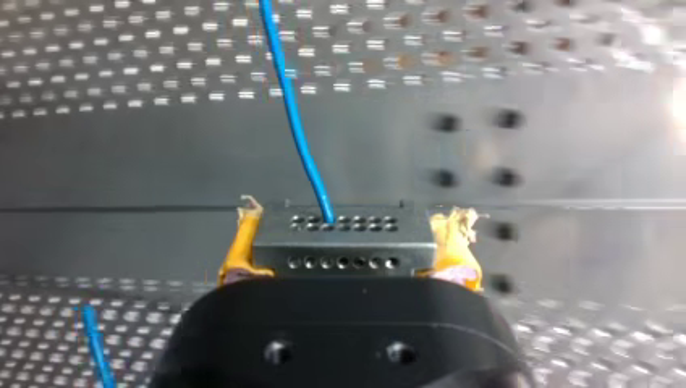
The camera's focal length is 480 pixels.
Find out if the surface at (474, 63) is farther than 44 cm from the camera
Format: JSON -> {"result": false}
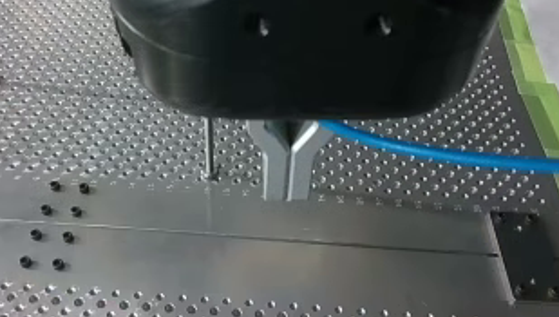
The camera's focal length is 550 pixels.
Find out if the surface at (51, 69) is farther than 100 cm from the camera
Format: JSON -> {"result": false}
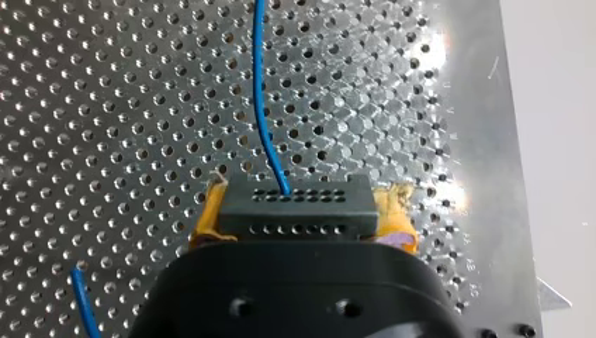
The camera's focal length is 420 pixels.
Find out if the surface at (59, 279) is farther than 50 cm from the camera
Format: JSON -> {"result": false}
